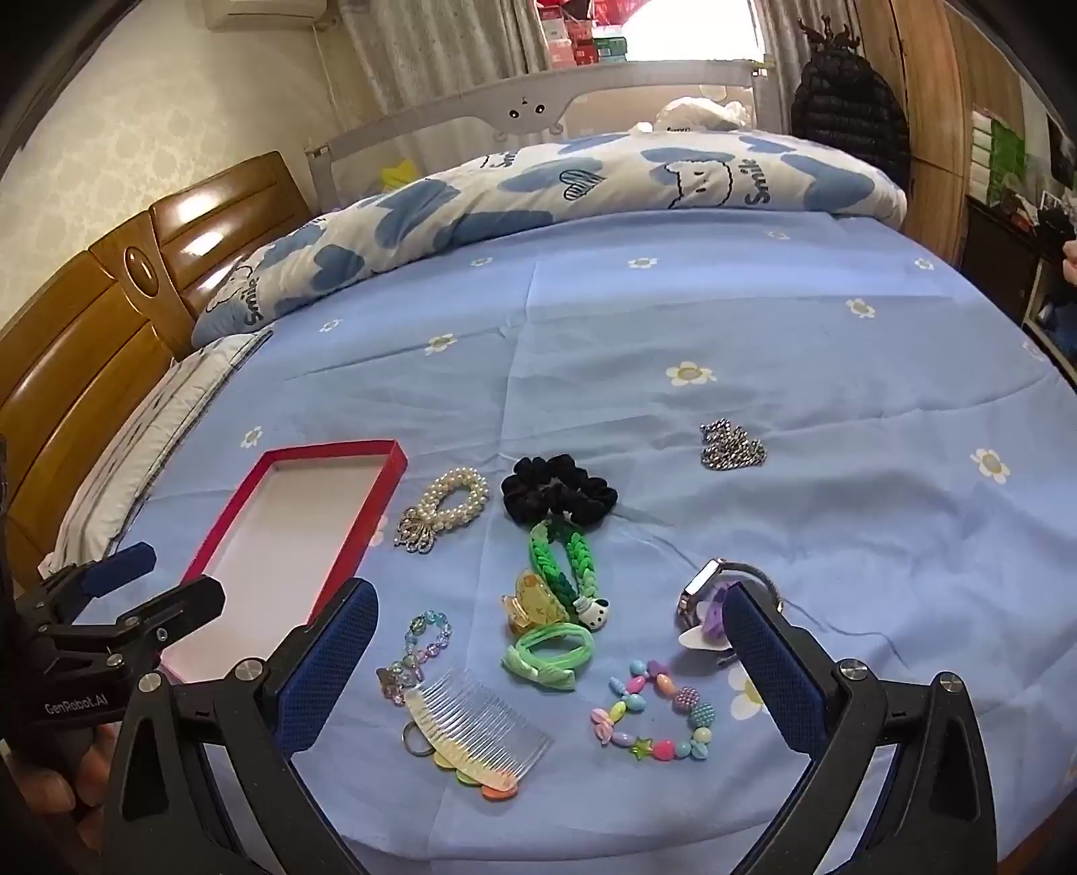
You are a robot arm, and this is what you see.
Input: Give the 3D coordinates of the black scrunchie relative to the camera origin, in inches, with the axis convention x right, y down, z forward.
Output: (0.2, 0.6, 11.9)
